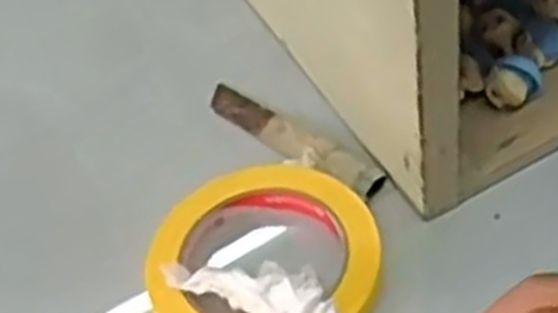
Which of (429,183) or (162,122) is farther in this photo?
(162,122)

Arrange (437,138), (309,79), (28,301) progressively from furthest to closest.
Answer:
(309,79) > (28,301) > (437,138)

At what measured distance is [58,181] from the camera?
1.852ft

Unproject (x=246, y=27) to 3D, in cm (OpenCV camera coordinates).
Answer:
(-1.9, -7.6, 60.7)

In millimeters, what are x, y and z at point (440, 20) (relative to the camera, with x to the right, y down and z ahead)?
(64, -54, 403)

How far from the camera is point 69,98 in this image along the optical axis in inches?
23.37

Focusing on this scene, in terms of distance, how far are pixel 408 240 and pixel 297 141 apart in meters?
0.085

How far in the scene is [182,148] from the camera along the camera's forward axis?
55.9 centimetres

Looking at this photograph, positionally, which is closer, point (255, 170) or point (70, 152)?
point (255, 170)

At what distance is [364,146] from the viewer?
0.530 metres

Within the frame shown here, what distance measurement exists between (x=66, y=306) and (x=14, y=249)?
5.0cm

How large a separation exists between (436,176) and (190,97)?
0.541ft

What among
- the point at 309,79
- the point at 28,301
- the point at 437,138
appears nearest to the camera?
the point at 437,138

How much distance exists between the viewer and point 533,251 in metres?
0.483

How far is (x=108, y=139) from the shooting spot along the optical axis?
0.574 meters

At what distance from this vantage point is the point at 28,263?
0.533 meters

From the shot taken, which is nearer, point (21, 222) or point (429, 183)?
point (429, 183)

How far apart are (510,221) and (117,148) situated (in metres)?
0.218

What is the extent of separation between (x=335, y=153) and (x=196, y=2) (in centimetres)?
15.7

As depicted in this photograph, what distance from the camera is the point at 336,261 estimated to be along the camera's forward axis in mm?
485

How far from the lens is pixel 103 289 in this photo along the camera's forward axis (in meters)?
0.512

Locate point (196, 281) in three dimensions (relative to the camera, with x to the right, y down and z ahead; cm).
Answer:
(-3.7, 5.7, 47.0)

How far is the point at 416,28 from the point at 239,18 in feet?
0.740
